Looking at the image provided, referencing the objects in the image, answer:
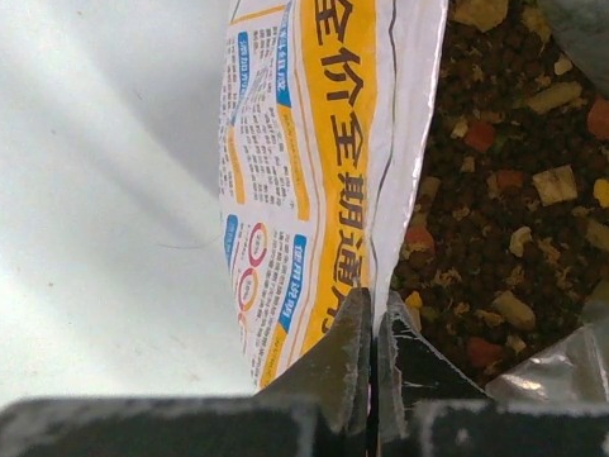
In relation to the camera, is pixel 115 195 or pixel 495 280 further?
pixel 115 195

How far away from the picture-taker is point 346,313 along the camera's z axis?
12.1cm

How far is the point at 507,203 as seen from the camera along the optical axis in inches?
10.28

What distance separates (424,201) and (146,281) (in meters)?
0.25

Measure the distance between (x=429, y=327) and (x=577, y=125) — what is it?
12.3 centimetres

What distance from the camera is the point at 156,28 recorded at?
0.40 meters

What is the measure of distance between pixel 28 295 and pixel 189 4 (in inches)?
9.93

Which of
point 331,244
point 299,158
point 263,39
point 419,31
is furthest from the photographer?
point 263,39

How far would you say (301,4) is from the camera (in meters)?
0.18

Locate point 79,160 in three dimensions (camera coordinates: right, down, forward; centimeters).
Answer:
(-16.2, -5.0, 42.5)

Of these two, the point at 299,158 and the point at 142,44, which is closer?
the point at 299,158

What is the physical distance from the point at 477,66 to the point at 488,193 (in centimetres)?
6.3

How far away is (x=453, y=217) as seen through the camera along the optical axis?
0.874 feet

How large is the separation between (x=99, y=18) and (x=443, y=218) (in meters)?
0.29

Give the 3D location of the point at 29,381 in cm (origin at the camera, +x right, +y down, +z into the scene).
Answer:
(-21.5, 12.2, 46.5)

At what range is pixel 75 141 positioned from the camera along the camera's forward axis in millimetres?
423

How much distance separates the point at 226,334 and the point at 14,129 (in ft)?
0.70

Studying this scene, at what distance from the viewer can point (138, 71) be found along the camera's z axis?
0.41 meters

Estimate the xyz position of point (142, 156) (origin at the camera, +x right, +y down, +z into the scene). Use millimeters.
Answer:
(-115, -52, 416)

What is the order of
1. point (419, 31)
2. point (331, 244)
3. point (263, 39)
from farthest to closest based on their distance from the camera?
point (263, 39) → point (331, 244) → point (419, 31)

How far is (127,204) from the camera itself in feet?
1.39

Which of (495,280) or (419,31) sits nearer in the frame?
(419,31)

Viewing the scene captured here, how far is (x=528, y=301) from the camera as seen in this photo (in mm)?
246
